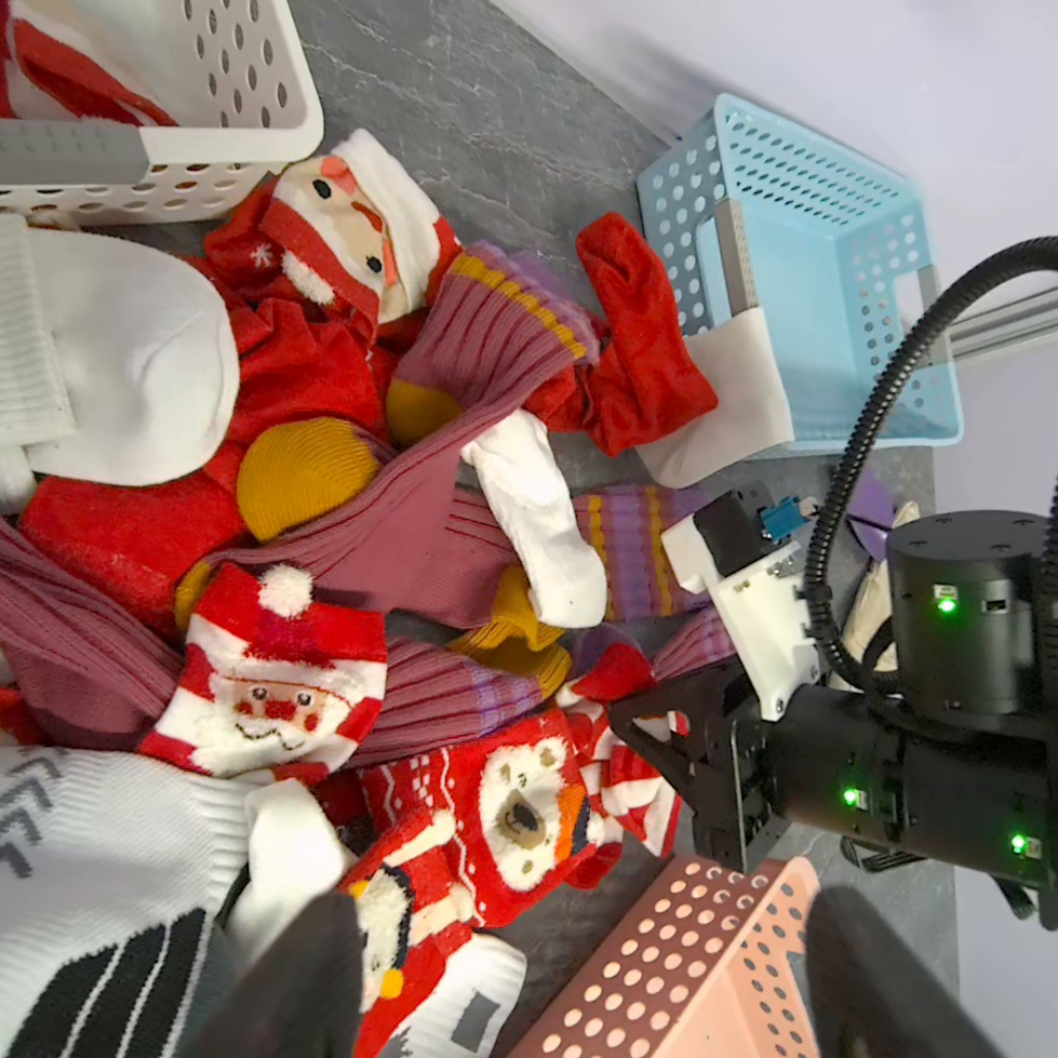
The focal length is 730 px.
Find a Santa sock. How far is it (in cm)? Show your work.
Location: (276, 704)
Edge pixels: (188, 648), (372, 721)
Span in pixels = sqrt((372 - 188)^2 + (721 - 648)^2) = 198 px
Real span: about 7.3 cm
Depth = focal length * real span / span in pixels = 730 * 7.3 / 198 = 26.9 cm
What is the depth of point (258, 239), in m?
0.308
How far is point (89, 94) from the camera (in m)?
0.255
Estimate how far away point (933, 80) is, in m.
0.528
